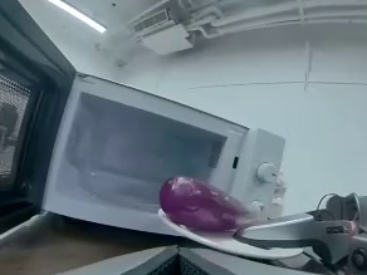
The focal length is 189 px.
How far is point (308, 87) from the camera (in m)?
1.85
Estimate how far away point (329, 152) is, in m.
1.59
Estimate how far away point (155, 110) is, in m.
0.32
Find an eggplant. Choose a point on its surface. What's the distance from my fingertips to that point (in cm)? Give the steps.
Where the fingertips would meet: at (196, 237), depth ≈ 11.0 cm
Eggplant: at (201, 205), depth ≈ 16.7 cm
Forward = object depth - fingertip depth = 16.7 - 11.0 = 5.7 cm
Right of the fingertips ≈ 0.8 cm
Down from the fingertips ≈ -0.4 cm
Straight-line distance = √(forward² + right² + down²) = √(5.7² + 0.8² + (-0.4)²) = 5.8 cm
